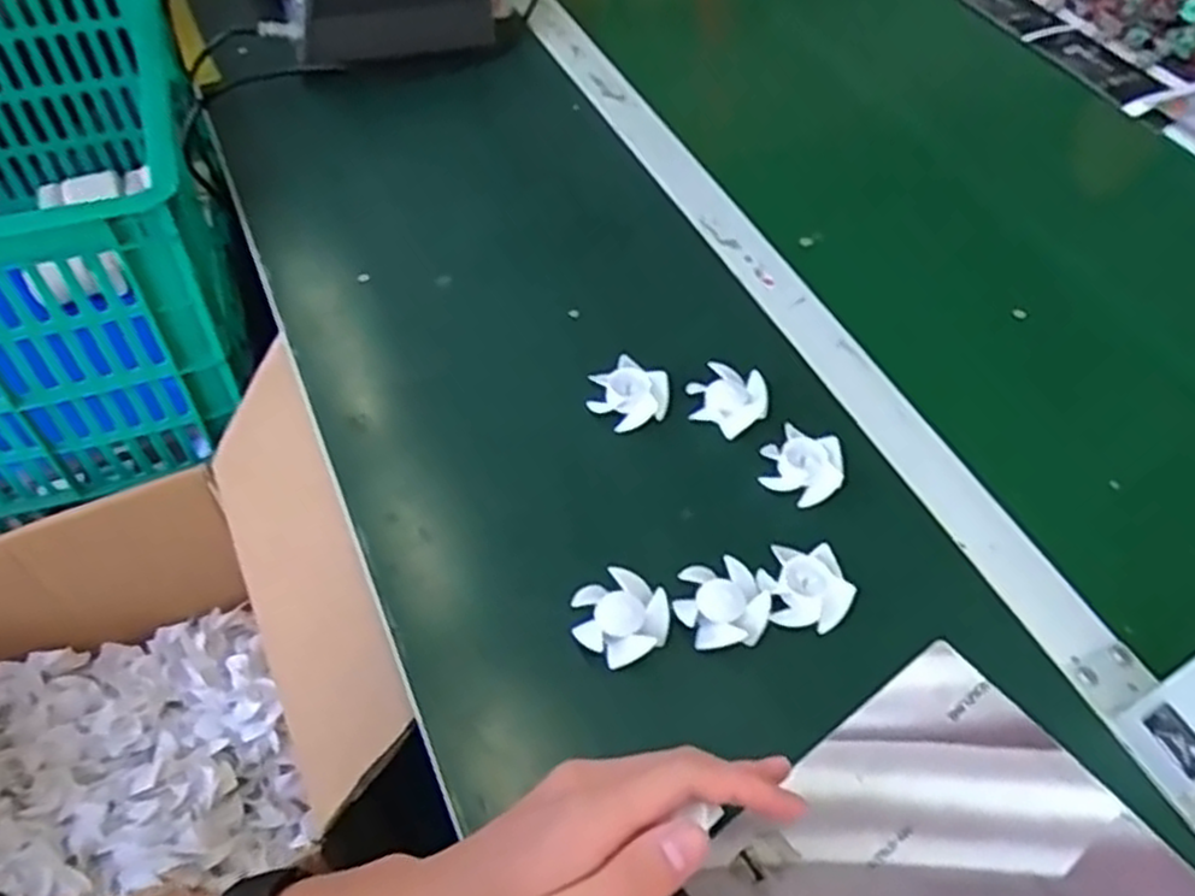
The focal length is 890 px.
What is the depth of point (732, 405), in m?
0.52
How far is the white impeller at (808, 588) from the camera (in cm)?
45.2
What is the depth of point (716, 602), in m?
0.44
